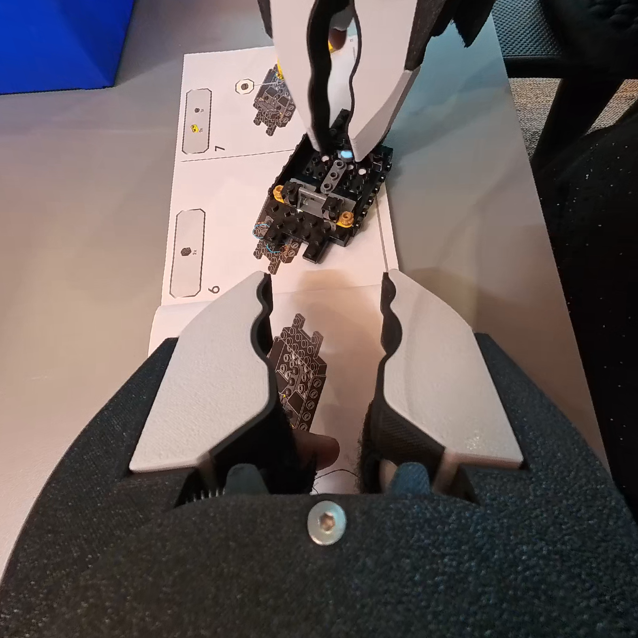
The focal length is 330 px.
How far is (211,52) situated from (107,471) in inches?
11.02

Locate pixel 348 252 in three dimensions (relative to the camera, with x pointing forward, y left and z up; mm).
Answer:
(174, -17, 38)

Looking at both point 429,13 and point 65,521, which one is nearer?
point 65,521

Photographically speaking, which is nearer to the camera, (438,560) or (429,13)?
(438,560)

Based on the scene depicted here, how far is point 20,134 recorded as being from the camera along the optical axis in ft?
0.730

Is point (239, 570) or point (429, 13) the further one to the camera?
point (429, 13)

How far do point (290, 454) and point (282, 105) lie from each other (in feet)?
0.685

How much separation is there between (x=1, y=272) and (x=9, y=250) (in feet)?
0.046

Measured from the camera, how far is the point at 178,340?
9.4cm

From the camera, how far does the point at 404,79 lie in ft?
0.426

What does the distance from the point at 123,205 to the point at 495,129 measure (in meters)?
0.232

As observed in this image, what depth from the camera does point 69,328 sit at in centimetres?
18.1

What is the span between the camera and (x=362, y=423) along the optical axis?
0.152 metres

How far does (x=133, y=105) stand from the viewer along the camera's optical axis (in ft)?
0.722

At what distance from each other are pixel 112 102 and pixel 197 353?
0.781 ft

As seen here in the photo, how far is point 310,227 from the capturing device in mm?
171

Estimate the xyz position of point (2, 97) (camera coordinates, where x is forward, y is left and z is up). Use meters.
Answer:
(0.234, 0.231, 0.164)

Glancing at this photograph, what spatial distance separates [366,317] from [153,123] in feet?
0.639

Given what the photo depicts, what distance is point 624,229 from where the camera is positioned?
160mm

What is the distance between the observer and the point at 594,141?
19.1 centimetres

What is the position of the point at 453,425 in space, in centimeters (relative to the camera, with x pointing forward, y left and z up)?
(6.9, -2.8, -2.2)
